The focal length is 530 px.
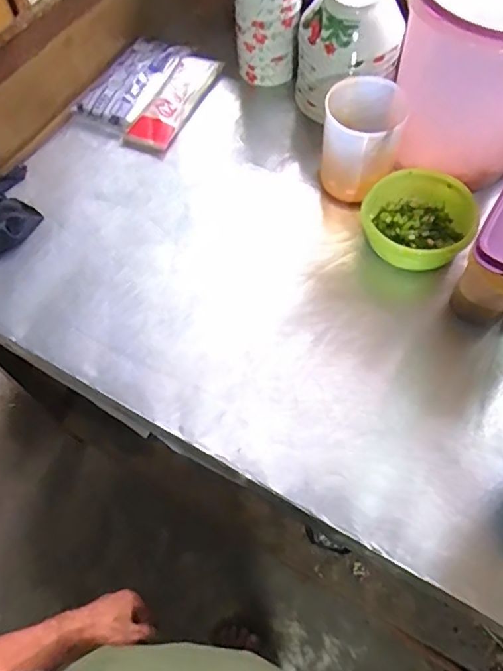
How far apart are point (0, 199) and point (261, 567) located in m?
1.056

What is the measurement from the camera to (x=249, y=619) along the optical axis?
52.57 inches

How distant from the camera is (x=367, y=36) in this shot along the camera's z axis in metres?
0.796

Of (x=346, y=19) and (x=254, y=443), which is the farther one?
(x=346, y=19)

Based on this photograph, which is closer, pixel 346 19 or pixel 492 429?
pixel 492 429

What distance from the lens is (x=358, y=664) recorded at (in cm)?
123.9

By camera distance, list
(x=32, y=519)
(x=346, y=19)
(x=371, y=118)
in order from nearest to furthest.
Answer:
1. (x=346, y=19)
2. (x=371, y=118)
3. (x=32, y=519)

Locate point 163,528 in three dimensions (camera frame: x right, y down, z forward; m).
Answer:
(-0.235, 0.517, 1.408)

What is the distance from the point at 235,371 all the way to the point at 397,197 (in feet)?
1.214

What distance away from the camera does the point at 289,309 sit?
75.4 centimetres

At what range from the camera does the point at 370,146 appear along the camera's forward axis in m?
0.748

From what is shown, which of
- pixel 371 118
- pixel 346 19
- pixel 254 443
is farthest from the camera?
pixel 371 118

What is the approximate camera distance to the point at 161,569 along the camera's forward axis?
1.400 meters

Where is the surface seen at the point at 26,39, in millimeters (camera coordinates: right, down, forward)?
(-349, -460, 829)

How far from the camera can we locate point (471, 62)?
665 millimetres

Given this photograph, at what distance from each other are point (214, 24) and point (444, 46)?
0.693 metres

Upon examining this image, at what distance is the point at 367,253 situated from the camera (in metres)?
0.797

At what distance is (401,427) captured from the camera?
2.130 feet

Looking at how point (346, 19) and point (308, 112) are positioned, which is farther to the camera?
point (308, 112)

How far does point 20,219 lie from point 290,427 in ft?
1.786

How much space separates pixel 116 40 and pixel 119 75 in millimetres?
129

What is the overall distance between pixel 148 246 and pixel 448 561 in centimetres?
59.0

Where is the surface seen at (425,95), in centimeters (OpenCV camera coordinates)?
(24.2, -33.4, 74.2)
